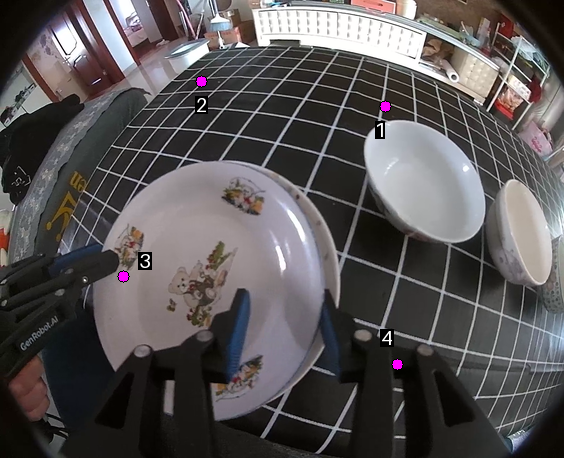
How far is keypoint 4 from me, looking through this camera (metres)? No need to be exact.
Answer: Roughly 0.06 m
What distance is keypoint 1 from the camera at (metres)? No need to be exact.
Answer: Roughly 0.23 m
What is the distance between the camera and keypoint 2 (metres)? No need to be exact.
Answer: Roughly 0.30 m
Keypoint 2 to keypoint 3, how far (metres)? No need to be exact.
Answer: Roughly 0.36 m
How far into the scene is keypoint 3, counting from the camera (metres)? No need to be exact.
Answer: Roughly 0.14 m
